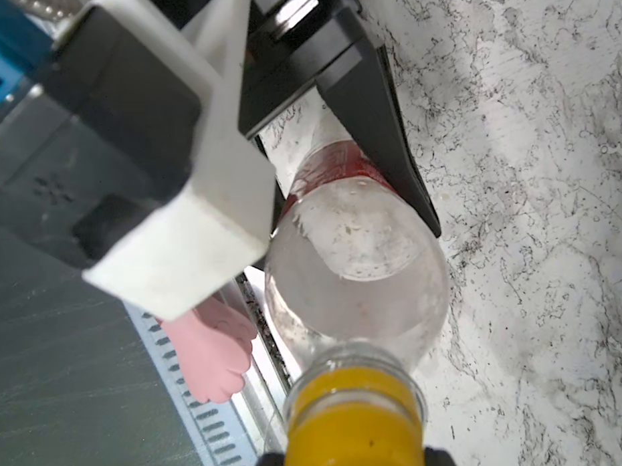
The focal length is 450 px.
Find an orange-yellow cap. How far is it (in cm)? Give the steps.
Position in the image: (356, 454)
Opposite edges: (284, 464), (422, 455)
Span in pixels = sqrt((422 - 284)^2 + (464 - 455)^2) = 138 px
Physical span: about 2.5 cm
Distance from the camera = focal length * physical span / span in pixels = 450 * 2.5 / 138 = 8.2 cm
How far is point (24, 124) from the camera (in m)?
0.063
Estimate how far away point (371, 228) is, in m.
0.140
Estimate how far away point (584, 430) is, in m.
0.371
